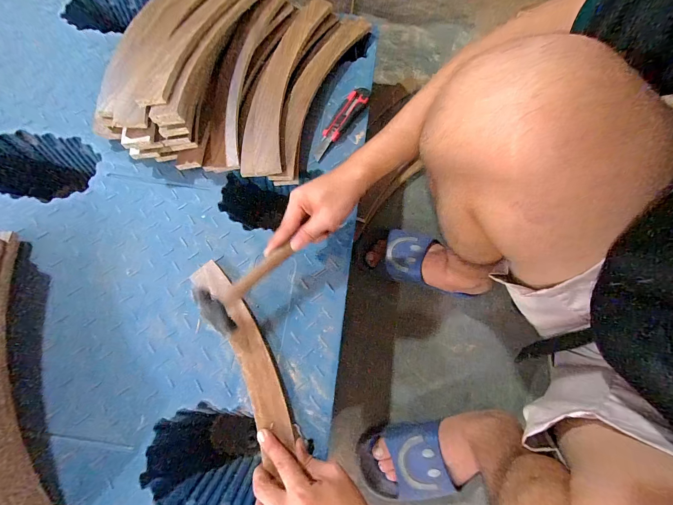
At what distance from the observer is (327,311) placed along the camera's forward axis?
47.6 centimetres

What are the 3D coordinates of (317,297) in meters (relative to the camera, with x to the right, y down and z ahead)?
(-0.031, 0.074, 0.483)

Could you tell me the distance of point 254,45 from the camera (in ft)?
1.988

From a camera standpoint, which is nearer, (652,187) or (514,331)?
(652,187)

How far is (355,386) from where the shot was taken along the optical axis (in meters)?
0.574

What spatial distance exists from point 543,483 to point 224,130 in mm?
632

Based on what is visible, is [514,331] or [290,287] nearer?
[290,287]

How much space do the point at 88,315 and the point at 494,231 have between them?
57.5 cm

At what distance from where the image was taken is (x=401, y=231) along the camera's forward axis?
63.1cm

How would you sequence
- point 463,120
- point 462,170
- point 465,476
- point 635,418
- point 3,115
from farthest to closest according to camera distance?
point 3,115
point 465,476
point 635,418
point 462,170
point 463,120

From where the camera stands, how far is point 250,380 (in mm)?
425

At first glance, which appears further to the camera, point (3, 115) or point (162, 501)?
point (3, 115)

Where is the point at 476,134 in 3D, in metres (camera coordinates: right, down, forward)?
(0.093, -0.078, 0.194)

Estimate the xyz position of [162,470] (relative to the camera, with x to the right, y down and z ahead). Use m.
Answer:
(-0.241, 0.302, 0.406)

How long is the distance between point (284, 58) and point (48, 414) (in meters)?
0.737

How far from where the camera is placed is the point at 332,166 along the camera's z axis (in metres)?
0.563

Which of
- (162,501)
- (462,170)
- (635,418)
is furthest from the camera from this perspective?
(162,501)

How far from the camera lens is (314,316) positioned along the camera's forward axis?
47.3cm

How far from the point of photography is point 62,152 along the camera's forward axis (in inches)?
22.97

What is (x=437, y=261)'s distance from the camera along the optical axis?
559mm

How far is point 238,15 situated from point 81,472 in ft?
2.667

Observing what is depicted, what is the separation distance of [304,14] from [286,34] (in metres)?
0.059

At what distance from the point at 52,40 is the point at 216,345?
0.753 metres
